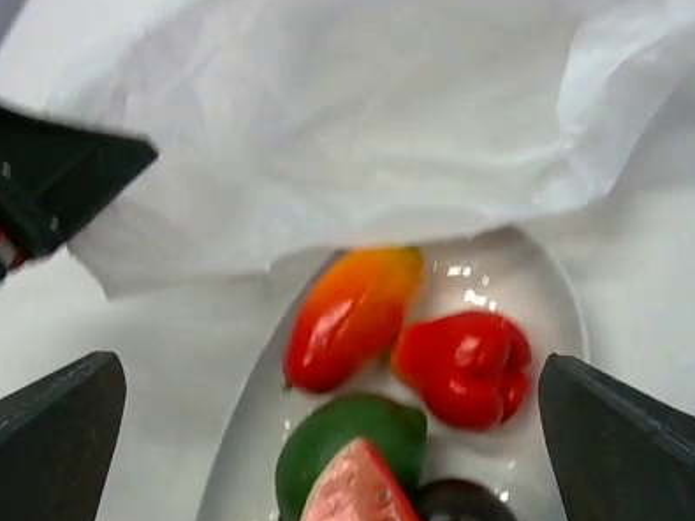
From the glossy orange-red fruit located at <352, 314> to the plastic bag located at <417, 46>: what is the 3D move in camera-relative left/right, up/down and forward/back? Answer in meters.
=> Right 0.038 m / up 0.150 m / forward 0.020 m
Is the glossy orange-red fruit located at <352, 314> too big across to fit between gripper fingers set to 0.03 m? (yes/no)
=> Yes
